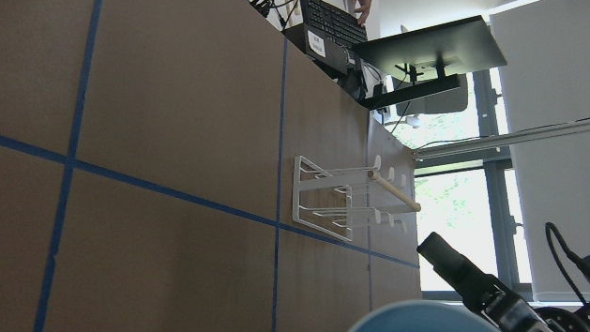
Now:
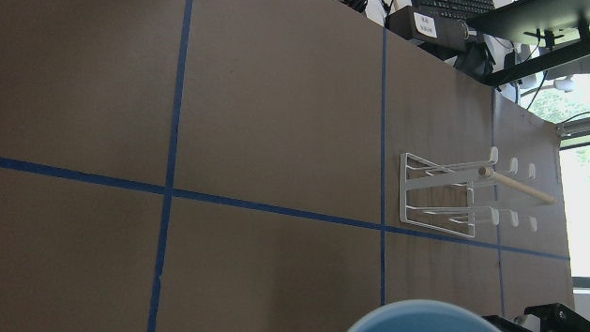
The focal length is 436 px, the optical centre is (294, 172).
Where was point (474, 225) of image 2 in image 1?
[351, 229]
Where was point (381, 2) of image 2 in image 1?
[278, 15]
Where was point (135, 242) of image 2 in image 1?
[28, 214]
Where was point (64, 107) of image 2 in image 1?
out of view
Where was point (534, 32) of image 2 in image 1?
[402, 66]
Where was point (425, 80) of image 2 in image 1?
[317, 92]
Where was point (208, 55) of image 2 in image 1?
[122, 25]
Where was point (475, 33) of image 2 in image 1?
[353, 61]
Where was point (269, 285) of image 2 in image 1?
[171, 274]
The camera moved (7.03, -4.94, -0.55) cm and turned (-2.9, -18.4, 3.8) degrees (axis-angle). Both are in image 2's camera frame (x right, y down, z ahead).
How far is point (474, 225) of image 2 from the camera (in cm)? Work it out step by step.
In image 1: (351, 229)
Lens distortion: small
With the camera's turn undone = (351, 229) rotated by (2.9, 18.4, -3.8) degrees = (508, 202)
Disparity in x = 508 - 474 = 34 px
Pixels from centre = 508 - 294 = 214 px
Depth = (focal length * move right - pixels from centre * move ahead) / disparity = (436 * 7.03 - 214 * (-0.55)) / 34 = (3065.08 - (-117.7)) / 34 = 3182.78 / 34 = 93.6 cm
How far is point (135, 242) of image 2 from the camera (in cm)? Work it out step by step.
In image 1: (28, 214)
Lens distortion: small
With the camera's turn undone = (28, 214) rotated by (2.9, 18.4, -3.8) degrees = (196, 199)
Disparity in x = 196 - 135 = 61 px
Pixels from centre = 196 - 294 = -98 px
Depth = (focal length * move right - pixels from centre * move ahead) / disparity = (436 * 7.03 - (-98) * (-0.55)) / 61 = (3065.08 - 53.9) / 61 = 3011.18 / 61 = 49.4 cm
